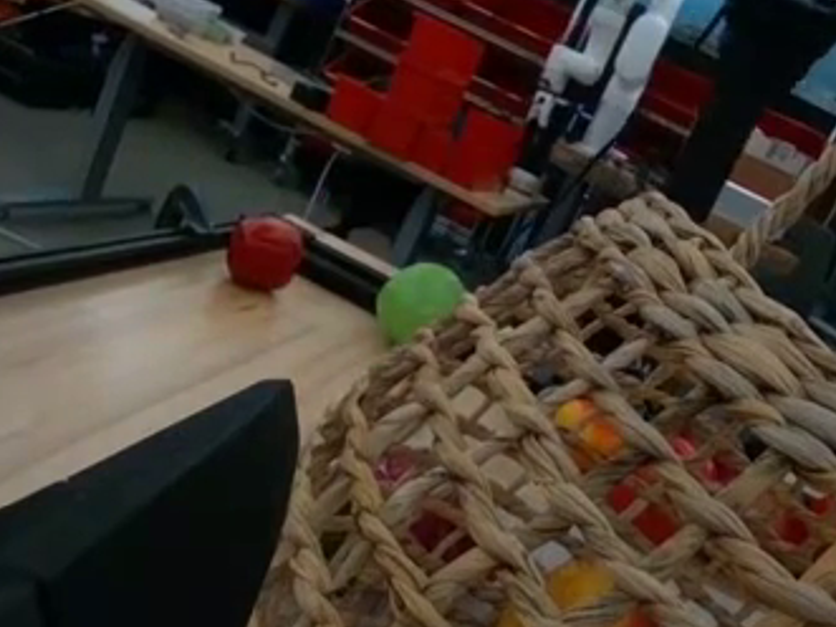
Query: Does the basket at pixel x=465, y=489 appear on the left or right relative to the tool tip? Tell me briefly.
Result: Should be left.
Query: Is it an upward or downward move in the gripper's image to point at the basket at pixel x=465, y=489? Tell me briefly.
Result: Looks like down.
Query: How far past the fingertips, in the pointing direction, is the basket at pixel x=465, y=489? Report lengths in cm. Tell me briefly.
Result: Roughly 6 cm.
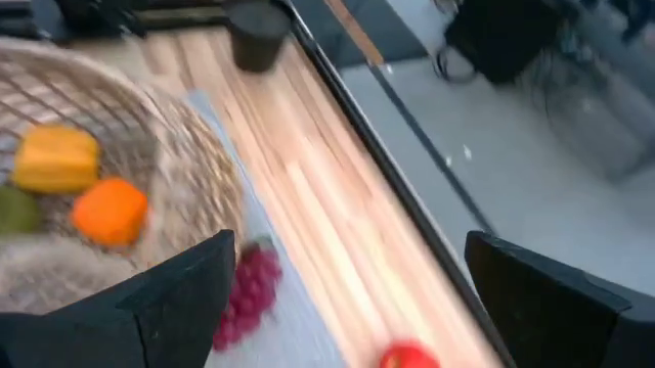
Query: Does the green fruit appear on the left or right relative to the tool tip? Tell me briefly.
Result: Should be left.
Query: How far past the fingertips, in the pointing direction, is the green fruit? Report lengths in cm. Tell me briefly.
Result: Roughly 21 cm.
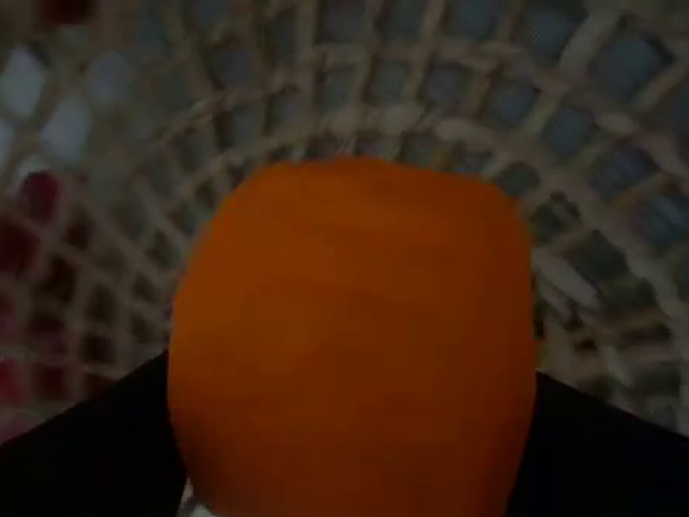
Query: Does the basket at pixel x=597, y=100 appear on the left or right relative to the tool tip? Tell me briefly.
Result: Should be right.
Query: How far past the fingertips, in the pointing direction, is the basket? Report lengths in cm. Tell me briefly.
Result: Roughly 6 cm.
